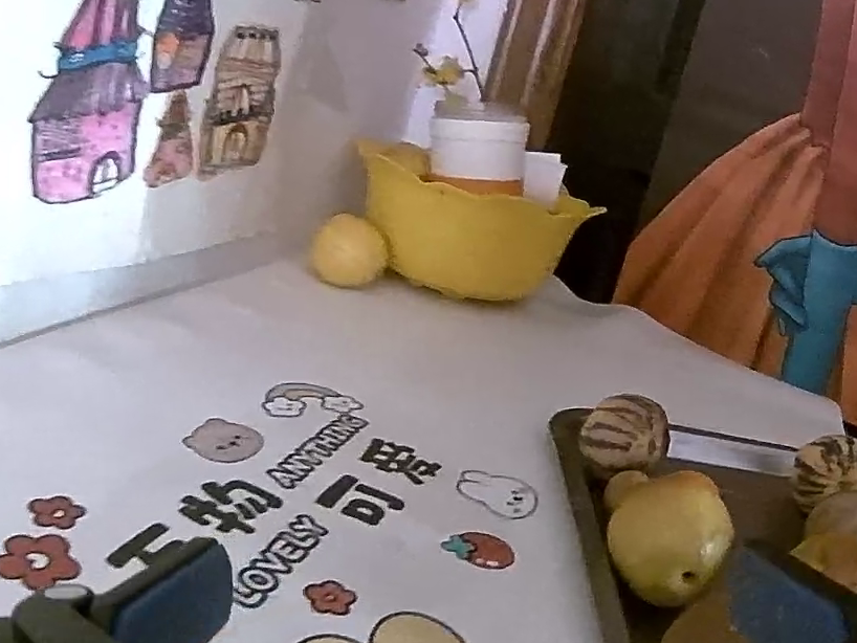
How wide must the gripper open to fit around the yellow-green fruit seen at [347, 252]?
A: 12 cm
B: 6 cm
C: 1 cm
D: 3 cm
B: 6 cm
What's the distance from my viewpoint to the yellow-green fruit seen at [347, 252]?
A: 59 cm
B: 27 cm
A: 59 cm
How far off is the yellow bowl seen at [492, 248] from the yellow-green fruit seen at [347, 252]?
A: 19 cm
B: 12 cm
B: 12 cm
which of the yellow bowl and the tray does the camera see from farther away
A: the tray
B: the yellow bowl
B: the yellow bowl
